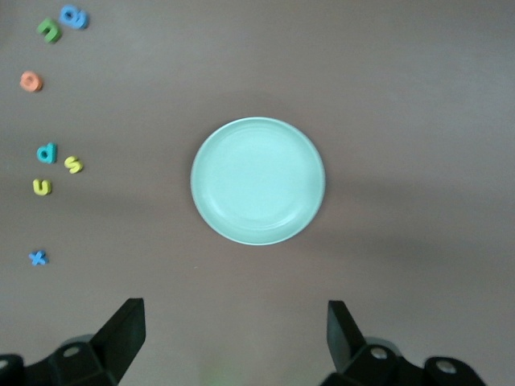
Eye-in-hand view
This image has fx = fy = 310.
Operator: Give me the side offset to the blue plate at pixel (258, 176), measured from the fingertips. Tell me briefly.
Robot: Looks like 0.013 m to the right.
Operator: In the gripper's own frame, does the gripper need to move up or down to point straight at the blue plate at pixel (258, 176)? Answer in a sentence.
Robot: Move the gripper up.
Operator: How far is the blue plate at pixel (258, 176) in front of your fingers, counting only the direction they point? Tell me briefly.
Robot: About 0.329 m.
